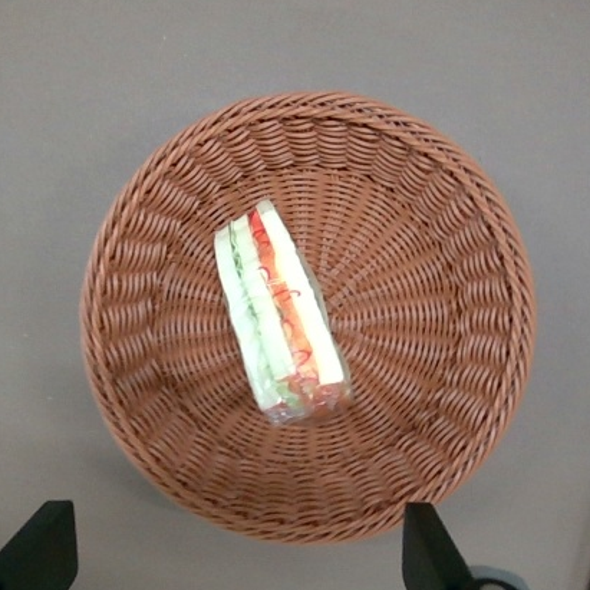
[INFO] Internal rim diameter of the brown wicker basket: 273 millimetres
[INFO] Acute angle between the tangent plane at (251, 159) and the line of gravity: 27 degrees
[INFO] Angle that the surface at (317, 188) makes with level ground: 5 degrees
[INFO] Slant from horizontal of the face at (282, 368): 27 degrees
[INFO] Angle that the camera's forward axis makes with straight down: 1 degree
